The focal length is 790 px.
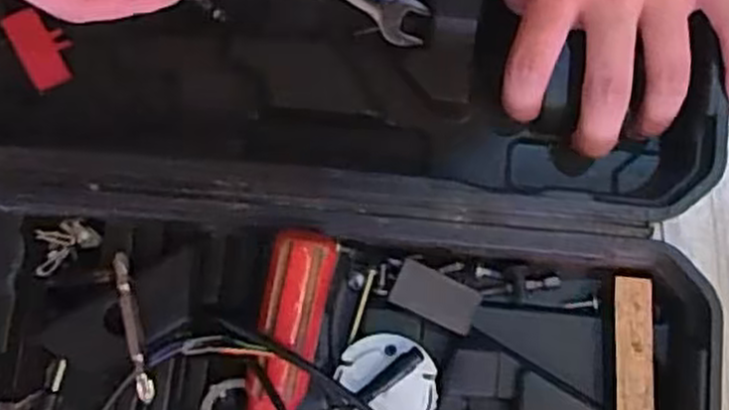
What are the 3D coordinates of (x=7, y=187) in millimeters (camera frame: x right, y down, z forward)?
(-152, -9, 363)

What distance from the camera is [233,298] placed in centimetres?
36.8

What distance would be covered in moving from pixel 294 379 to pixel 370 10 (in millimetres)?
181

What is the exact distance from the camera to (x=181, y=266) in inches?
14.16

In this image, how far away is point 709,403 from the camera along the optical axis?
1.042 feet

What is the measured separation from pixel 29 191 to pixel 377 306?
0.159 meters

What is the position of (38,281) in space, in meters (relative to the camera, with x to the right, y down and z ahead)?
(-0.147, 0.034, 0.389)

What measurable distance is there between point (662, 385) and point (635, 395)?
0.014m

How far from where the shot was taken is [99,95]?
16.05 inches

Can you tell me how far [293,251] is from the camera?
12.70 inches

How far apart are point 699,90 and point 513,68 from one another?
8.5cm

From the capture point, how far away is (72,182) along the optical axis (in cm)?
35.8

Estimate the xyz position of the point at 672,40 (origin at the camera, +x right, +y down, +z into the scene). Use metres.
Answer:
(0.134, -0.072, 0.325)

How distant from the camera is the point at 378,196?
34.1 centimetres

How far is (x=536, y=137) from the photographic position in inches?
14.76

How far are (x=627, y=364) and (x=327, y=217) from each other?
147 millimetres

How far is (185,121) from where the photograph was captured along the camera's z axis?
393mm

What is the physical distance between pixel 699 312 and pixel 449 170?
13.1 centimetres
